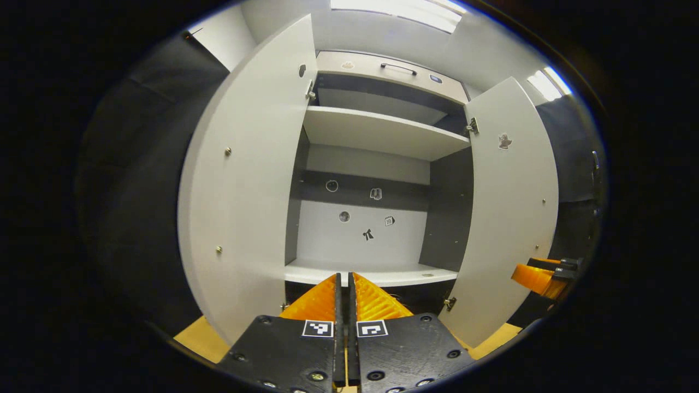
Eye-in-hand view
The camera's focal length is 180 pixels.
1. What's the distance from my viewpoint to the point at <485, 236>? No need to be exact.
29 centimeters.
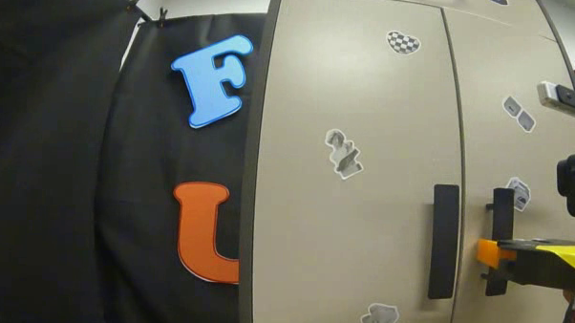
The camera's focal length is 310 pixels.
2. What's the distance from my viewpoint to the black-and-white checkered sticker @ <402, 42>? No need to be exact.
34 centimeters.
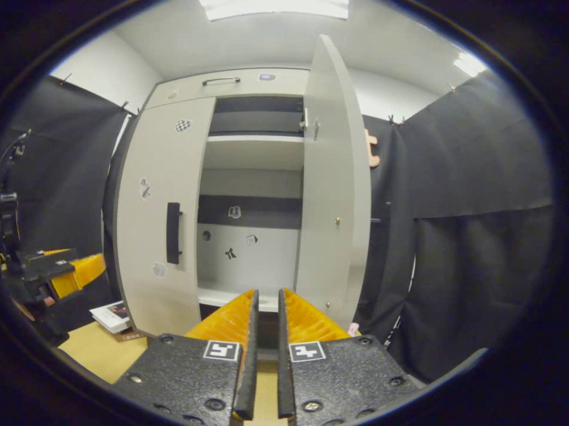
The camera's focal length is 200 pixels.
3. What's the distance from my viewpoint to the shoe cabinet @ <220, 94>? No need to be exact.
25 centimeters.
